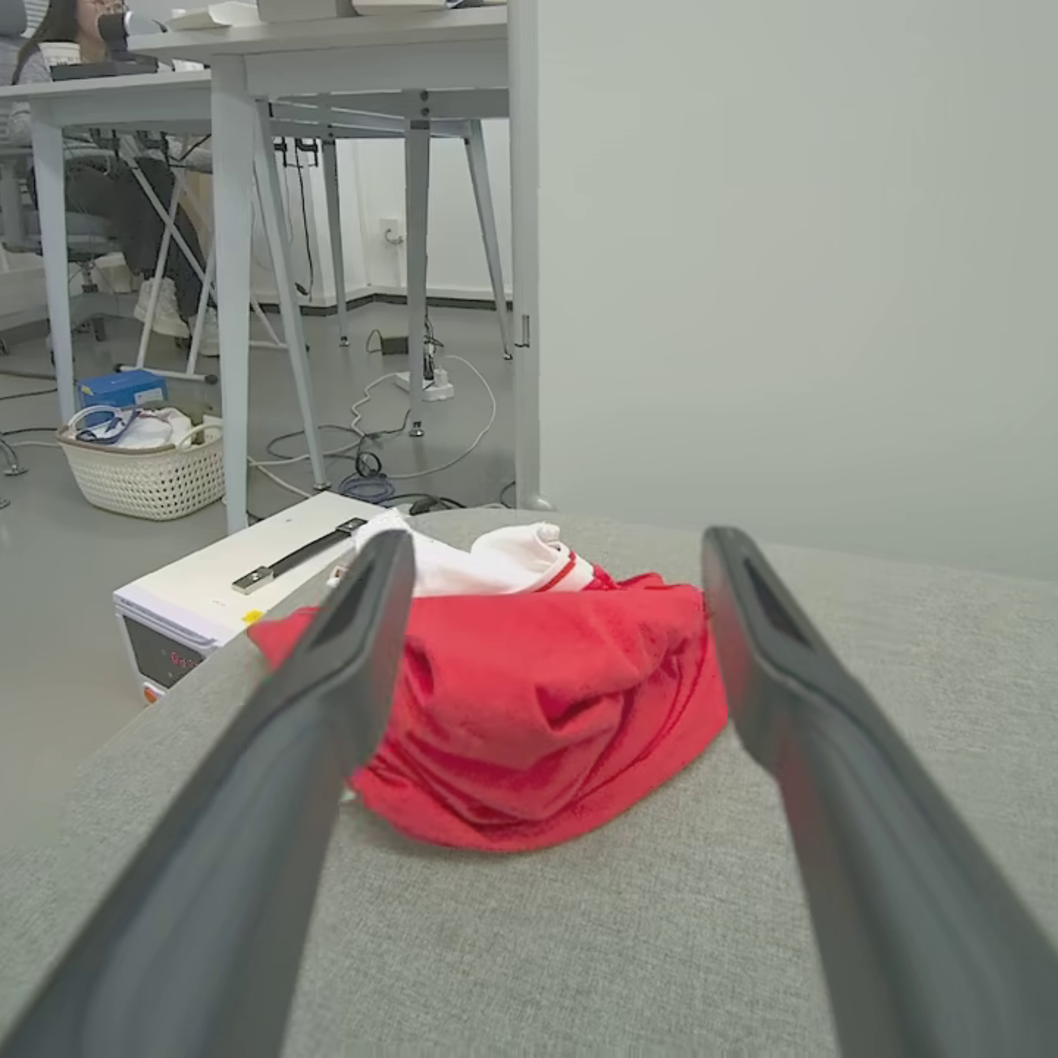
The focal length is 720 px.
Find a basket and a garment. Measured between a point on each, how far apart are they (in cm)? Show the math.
Basket: pixel (146, 482), depth ≈ 132.0 cm
Garment: pixel (557, 707), depth ≈ 24.8 cm
Gap across the image ≈ 72.1 cm
Depth gap = 132.0 − 24.8 = 107.2 cm
Distance = √(gap across the image² + depth gap²) = √(72.1² + 107.2²) = 129.2 cm
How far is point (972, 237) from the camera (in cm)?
57.5
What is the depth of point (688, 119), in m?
0.619
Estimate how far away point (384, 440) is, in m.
1.787
